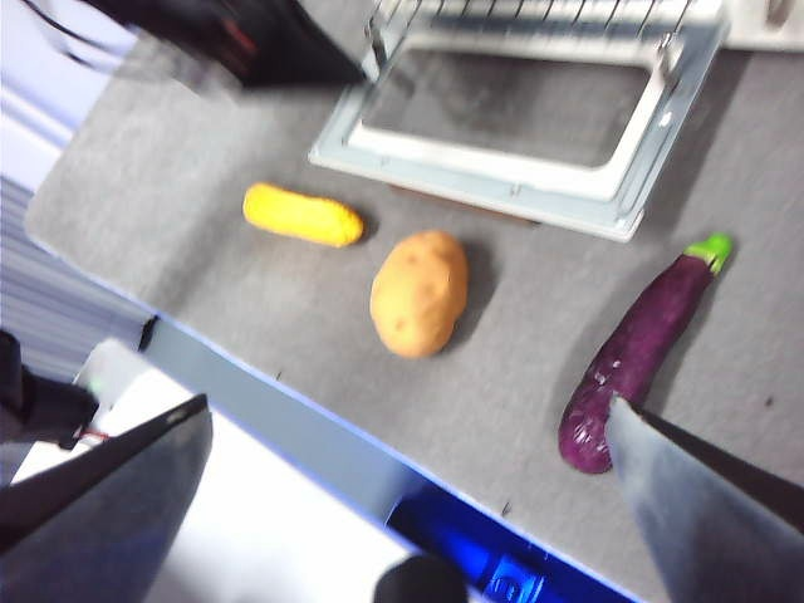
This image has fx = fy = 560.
I need to center on the yellow corn cob. Shift left or right?
left
From the wrist camera view, how far is the tan potato from the fingertips?
9.8 in
What advance is still needed to bring the fingertips level with the yellow corn cob?
14.9 in
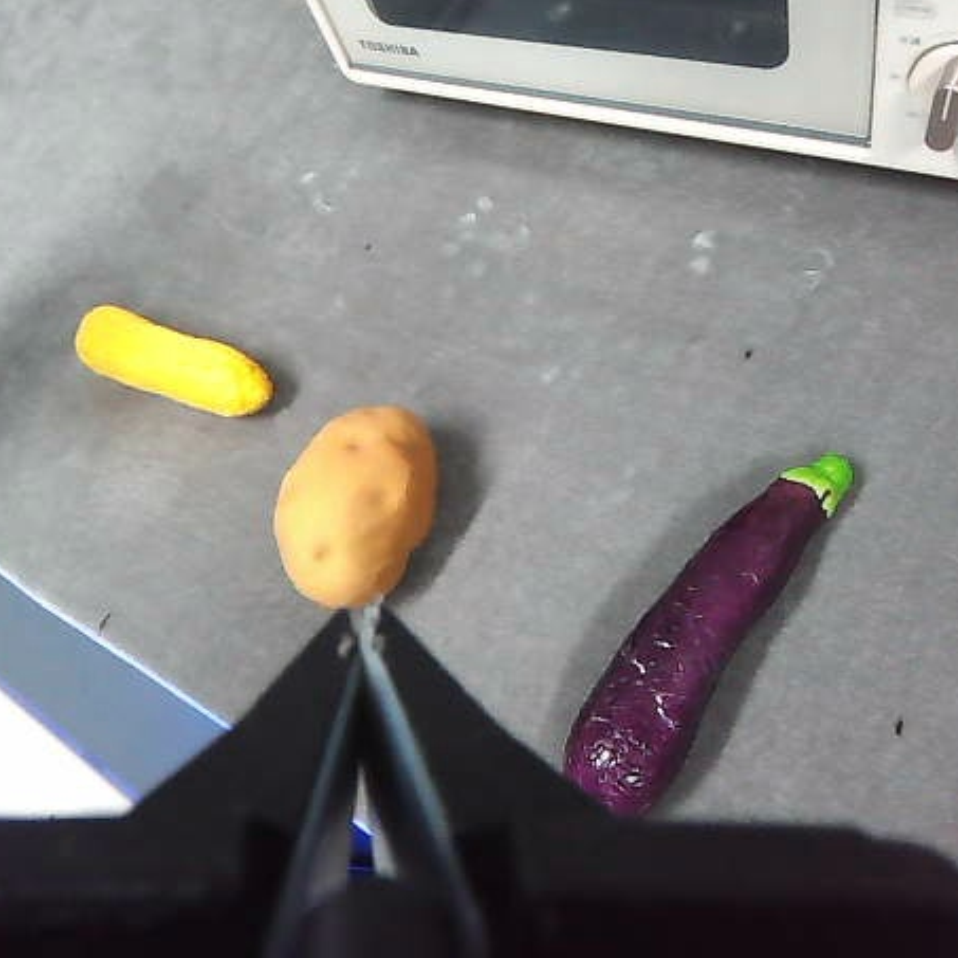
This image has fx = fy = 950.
I need to center on the cream Toshiba oven. Shift left or right?
right
From the wrist camera view, how far is the tan potato from the fingertips?
10.2 in
What advance is still needed to bring the fingertips level with the cream Toshiba oven?
11.0 in
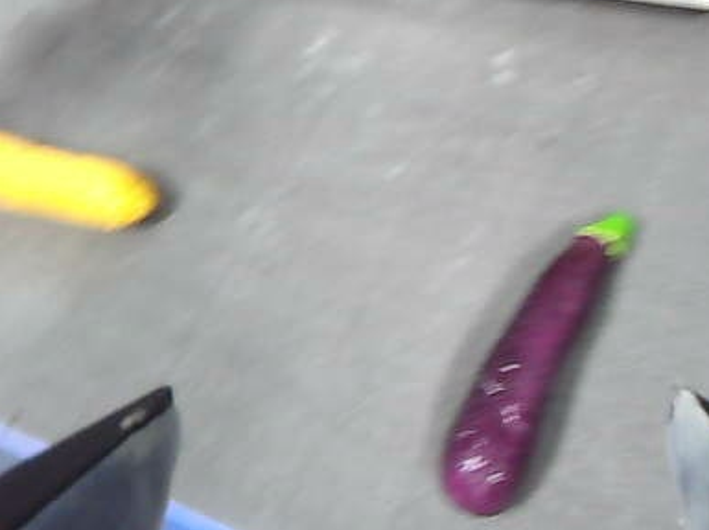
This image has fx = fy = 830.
I need to center on the yellow corn cob. Shift left or right?
left
What advance is still needed to bring the fingertips level with the yellow corn cob?
14.0 in
